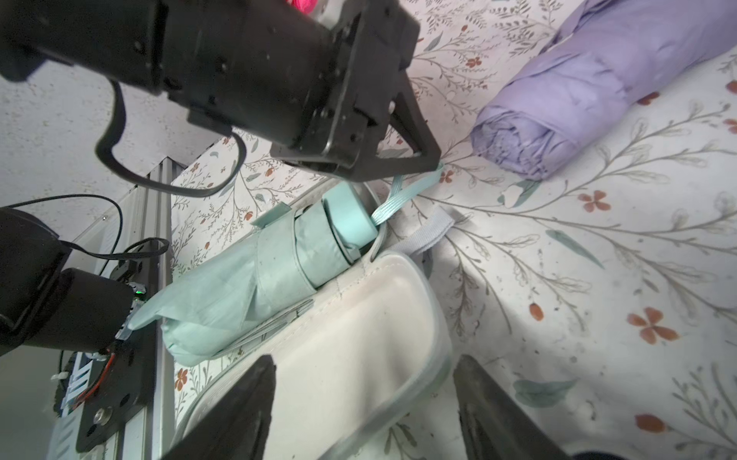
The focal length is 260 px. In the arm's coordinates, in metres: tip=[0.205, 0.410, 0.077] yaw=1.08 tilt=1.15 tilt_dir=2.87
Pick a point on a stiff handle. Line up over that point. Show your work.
Stiff handle: at (351, 219)
Spot straight below the gripper: (413, 389)
Gap right in the picture ≈ -0.018 m
Gap up in the picture ≈ 0.083 m
Picture right, in the arm's axes = (cos(yaw), sin(yaw)) = (cos(1.08), sin(1.08)) = (0.471, 0.882)
Picture up, in the arm's axes = (-sin(yaw), cos(yaw)) = (-0.882, 0.471)
Move = gap right · picture right + gap up · picture up = -0.018 · (0.471, 0.882) + 0.083 · (-0.882, 0.471) = (-0.082, 0.023) m
Target = tip + move = (0.205, 0.410) + (-0.082, 0.023) = (0.123, 0.433) m
Distance to move = √((-0.082)² + 0.023²) = 0.085 m
Already lined up (within 0.02 m)? 0.085 ≥ 0.02, so no
